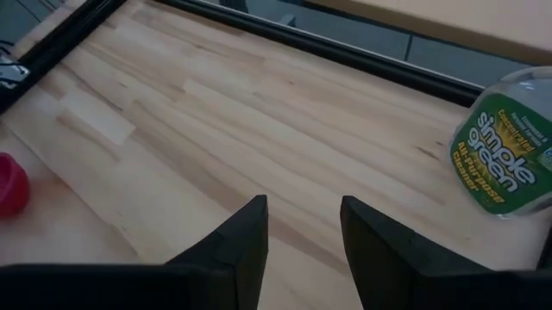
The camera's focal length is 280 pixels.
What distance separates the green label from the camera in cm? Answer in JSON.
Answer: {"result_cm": 24}
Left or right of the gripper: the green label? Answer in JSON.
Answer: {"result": "right"}
